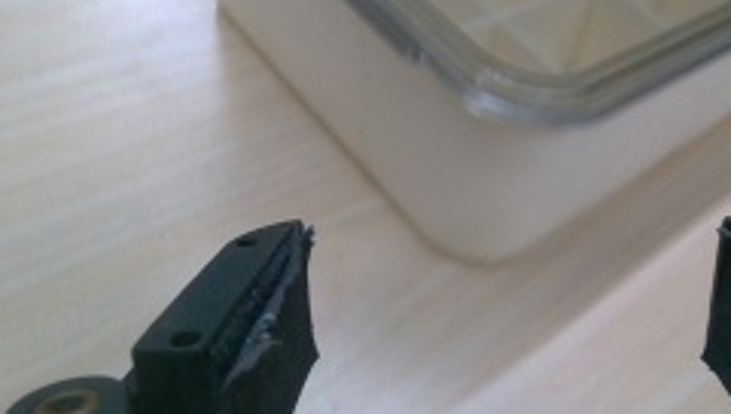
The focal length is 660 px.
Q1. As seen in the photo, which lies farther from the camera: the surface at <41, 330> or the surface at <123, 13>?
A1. The surface at <123, 13>.

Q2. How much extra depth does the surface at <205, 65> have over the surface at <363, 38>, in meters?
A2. 0.079 m.

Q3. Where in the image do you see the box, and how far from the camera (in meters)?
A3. <488, 147>, 0.175 m

